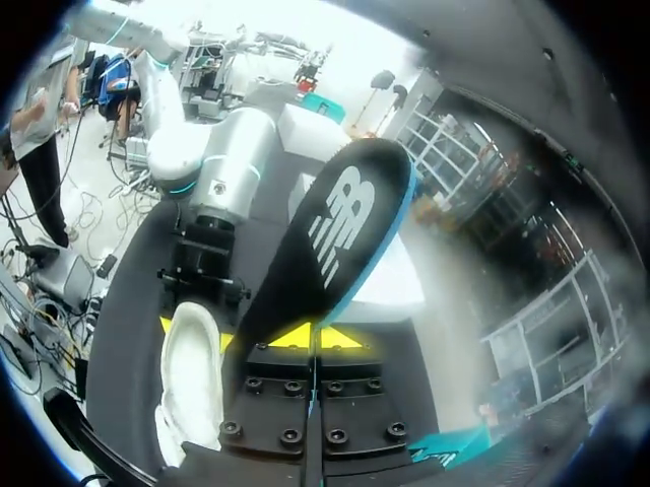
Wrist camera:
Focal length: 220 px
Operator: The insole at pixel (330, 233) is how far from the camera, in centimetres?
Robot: 12.6 cm
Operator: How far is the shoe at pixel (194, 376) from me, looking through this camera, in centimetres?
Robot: 18.9 cm
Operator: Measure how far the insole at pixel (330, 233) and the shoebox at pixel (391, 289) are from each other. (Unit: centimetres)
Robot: 34.2 cm
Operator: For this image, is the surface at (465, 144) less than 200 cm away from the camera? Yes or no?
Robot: no
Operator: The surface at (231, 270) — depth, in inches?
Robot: 15.8 in
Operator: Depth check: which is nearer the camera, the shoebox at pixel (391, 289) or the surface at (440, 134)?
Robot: the shoebox at pixel (391, 289)
